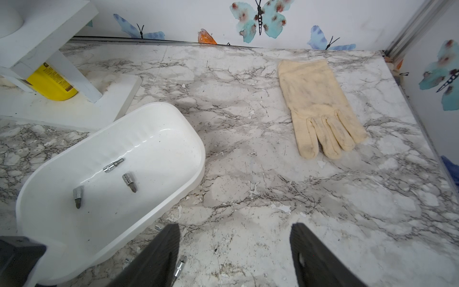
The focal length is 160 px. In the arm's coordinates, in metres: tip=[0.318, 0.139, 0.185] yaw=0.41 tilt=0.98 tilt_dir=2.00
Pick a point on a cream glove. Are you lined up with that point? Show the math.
Cream glove: pixel (320, 107)
Going straight down, the gripper lands at: (233, 238)
Error right in the image ≈ 0.183 m
Error up in the image ≈ 0.225 m
Image right, in the arm's axes = (cos(yaw), sin(yaw)) = (cos(0.41), sin(0.41)) = (0.917, 0.399)
Image up, in the arm's axes = (-sin(yaw), cos(yaw)) = (-0.399, 0.917)
Move = error right × image right + error up × image up = 0.183 × (0.917, 0.399) + 0.225 × (-0.399, 0.917) = (0.078, 0.279) m
New position = tip + move = (0.318, 0.139) + (0.078, 0.279) = (0.396, 0.418) m
Distance to move = √(0.078² + 0.279²) = 0.290 m
Lined up (within 0.02 m)? 0.290 ≥ 0.02, so no
